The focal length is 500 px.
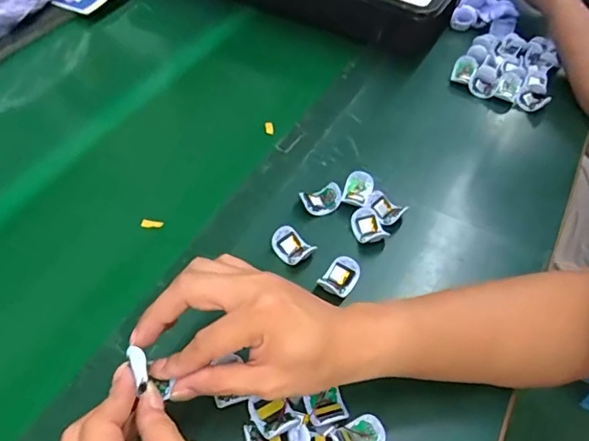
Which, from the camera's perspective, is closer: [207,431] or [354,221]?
[207,431]

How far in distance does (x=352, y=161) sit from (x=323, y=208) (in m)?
0.088

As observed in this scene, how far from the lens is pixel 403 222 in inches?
21.11

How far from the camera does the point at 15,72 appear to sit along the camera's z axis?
829 mm

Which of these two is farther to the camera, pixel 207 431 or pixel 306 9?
pixel 306 9

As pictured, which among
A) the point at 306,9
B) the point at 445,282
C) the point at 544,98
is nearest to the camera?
the point at 445,282

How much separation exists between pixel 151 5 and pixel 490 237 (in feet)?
2.554

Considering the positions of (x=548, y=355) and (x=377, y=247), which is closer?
(x=548, y=355)

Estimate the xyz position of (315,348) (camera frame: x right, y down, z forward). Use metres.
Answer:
(0.014, 0.085, 0.321)

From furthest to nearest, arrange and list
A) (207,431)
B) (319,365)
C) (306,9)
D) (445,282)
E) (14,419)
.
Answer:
1. (306,9)
2. (14,419)
3. (445,282)
4. (207,431)
5. (319,365)

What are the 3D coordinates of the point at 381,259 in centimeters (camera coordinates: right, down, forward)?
(9.1, 4.2, 50.5)

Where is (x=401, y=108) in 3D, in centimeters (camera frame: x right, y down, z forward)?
(14.4, -14.5, 66.9)

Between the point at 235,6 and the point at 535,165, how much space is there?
0.566 meters

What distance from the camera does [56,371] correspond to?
0.612 meters

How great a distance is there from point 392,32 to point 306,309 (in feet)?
1.737

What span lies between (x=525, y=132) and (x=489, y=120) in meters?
0.051

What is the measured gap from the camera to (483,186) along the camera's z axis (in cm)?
59.6

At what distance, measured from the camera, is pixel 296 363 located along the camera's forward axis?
0.317 metres

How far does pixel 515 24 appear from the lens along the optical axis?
2.555 ft

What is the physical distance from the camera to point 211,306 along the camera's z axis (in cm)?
32.8

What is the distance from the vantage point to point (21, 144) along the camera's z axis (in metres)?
1.664

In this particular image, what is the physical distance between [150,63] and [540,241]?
1.071 m

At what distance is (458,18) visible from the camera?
31.20 inches
